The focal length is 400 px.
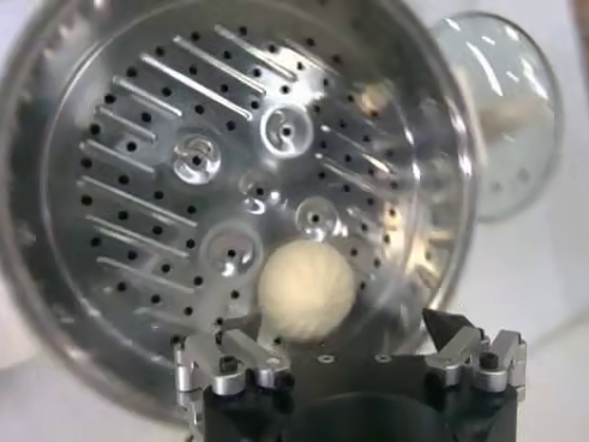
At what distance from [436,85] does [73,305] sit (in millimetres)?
286

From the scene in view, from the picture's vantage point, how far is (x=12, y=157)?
21.4 centimetres

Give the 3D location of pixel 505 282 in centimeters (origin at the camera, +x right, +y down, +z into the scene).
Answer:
(31.7, 9.3, 56.7)

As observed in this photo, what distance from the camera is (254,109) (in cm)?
30.3

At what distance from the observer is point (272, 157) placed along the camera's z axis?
1.003ft

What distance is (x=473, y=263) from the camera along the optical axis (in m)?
0.548

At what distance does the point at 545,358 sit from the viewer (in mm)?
543

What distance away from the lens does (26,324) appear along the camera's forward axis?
8.12 inches

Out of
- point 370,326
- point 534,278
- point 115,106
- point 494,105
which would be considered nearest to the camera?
point 115,106

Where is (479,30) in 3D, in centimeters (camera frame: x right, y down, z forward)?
(25.8, -26.6, 53.4)

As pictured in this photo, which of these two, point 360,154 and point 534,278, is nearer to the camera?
point 360,154

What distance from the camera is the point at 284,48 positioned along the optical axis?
311 mm

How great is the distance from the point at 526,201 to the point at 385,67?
0.384m

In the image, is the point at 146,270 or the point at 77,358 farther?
the point at 146,270

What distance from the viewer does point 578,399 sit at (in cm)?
45.4

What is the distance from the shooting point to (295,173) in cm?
31.0

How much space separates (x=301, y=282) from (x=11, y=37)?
0.361m

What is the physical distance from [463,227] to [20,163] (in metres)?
0.284

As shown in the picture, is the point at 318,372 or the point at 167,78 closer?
the point at 318,372

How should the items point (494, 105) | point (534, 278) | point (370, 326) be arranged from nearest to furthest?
point (370, 326)
point (494, 105)
point (534, 278)

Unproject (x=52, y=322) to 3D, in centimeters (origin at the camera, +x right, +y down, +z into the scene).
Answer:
(-12.4, 5.2, 21.1)

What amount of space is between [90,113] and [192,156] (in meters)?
0.069

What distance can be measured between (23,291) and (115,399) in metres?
0.072
